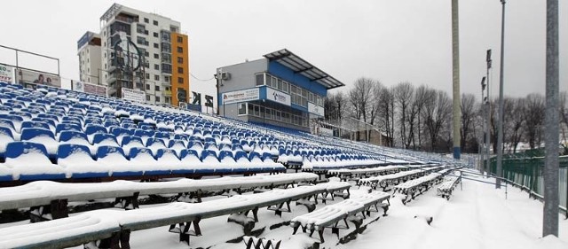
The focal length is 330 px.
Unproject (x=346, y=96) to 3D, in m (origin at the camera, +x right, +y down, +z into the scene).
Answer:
(11.46, -5.20, 60.25)

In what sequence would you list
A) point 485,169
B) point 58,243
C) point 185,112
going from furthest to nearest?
point 485,169 > point 185,112 > point 58,243

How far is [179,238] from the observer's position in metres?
3.35

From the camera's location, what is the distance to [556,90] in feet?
16.4

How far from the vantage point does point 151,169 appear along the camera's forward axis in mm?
5266

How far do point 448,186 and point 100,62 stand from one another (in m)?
71.8

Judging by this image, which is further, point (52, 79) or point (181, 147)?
point (52, 79)

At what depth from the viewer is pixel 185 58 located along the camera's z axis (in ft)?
220

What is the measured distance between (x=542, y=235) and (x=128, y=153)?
6943mm

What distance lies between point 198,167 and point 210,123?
37.2 ft

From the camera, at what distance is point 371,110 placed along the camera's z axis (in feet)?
194

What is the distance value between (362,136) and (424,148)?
1543cm

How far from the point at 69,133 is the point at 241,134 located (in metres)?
9.69

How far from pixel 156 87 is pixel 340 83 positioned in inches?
1529

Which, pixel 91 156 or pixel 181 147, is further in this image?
pixel 181 147

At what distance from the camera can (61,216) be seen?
9.56 feet

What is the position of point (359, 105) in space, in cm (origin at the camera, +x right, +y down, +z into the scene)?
(1359, -334, 5891)

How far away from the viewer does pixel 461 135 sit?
63.1 meters

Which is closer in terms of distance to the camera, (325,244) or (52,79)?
(325,244)

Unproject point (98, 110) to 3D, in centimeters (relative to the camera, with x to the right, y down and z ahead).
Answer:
(-641, -49, 1140)

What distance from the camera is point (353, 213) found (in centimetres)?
478

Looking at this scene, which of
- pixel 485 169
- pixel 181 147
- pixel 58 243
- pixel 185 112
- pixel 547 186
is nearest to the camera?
pixel 58 243

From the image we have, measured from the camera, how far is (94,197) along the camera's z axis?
124 inches
